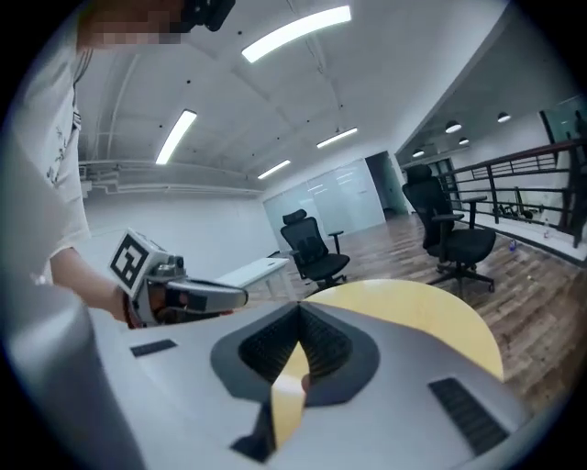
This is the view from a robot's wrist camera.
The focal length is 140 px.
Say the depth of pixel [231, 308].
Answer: 16.0 centimetres
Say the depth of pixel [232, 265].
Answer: 358.0 centimetres
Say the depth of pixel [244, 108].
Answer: 224.5 centimetres
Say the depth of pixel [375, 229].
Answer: 376.4 centimetres
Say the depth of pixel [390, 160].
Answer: 356.5 centimetres
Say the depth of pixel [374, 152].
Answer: 368.1 centimetres
